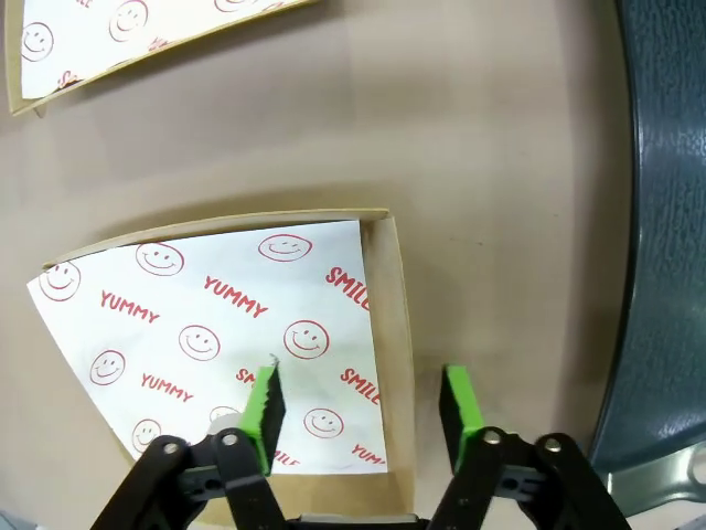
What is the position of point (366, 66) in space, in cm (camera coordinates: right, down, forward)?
(0.4, -6.8, 11.9)

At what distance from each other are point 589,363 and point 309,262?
0.128 meters

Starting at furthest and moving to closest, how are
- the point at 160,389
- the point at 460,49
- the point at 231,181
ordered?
the point at 160,389
the point at 231,181
the point at 460,49

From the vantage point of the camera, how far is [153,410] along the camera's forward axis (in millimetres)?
161

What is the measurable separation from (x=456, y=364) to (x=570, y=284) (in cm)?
5.6

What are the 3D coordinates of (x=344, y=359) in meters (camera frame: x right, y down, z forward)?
(-0.004, 0.034, 0.159)

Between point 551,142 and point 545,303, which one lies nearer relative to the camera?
point 551,142

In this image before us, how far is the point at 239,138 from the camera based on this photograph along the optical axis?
0.427 ft

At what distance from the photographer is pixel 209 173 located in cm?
13.5

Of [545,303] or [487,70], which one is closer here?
[487,70]

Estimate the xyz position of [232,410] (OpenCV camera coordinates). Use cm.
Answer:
(-5.6, 6.2, 17.1)

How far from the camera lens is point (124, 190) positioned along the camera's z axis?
139mm

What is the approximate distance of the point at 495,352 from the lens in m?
0.153

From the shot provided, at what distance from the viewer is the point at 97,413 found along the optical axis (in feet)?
0.607

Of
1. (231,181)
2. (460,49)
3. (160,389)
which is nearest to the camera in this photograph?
(460,49)

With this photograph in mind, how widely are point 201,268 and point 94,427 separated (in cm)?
14.8

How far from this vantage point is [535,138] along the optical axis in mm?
123

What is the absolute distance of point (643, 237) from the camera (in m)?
0.124

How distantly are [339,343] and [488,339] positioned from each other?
0.059 m

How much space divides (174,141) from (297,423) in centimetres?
12.9

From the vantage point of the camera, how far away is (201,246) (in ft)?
0.418

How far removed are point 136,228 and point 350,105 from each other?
96mm

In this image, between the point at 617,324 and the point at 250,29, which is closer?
the point at 250,29
